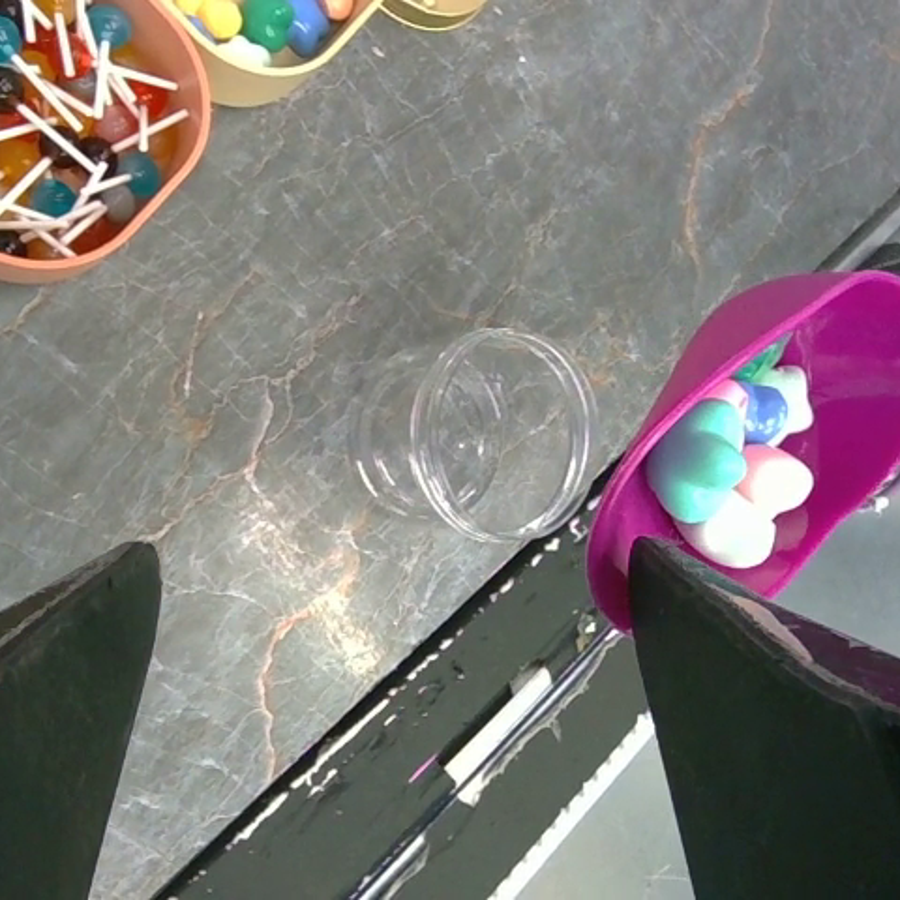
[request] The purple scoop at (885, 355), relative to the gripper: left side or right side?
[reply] Right
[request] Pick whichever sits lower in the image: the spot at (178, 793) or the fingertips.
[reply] The spot at (178, 793)
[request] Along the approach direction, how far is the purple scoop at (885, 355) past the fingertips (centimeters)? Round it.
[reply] 6 cm
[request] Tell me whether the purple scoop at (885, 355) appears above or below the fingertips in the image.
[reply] Above
